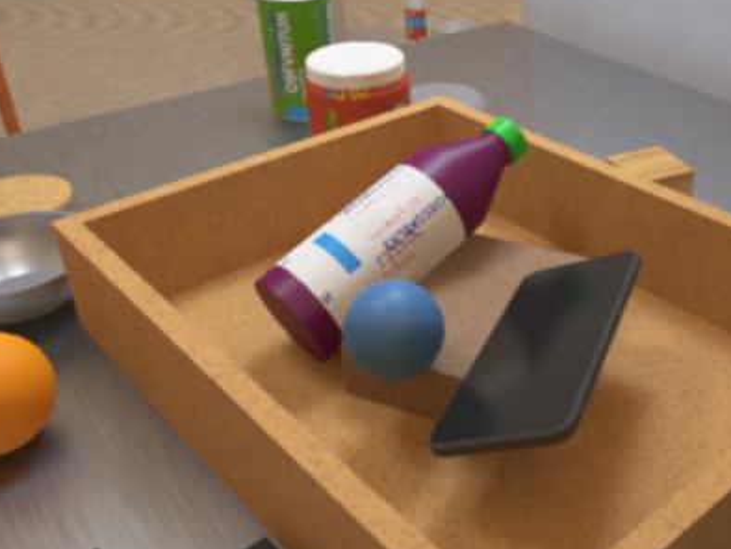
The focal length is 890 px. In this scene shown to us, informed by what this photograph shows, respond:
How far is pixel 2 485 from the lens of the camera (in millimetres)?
487

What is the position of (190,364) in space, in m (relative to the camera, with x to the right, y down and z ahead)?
(-0.080, 0.042, 0.440)

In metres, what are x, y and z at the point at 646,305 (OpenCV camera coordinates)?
(0.181, 0.020, 0.559)

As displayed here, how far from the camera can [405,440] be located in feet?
1.57

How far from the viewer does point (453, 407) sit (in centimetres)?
42.9

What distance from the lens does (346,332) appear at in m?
0.45

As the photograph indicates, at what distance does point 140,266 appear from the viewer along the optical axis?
595 millimetres

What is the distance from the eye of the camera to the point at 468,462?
458mm

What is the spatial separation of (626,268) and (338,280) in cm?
15.9

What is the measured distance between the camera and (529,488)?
0.44m

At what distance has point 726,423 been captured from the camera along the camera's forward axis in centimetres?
46.0
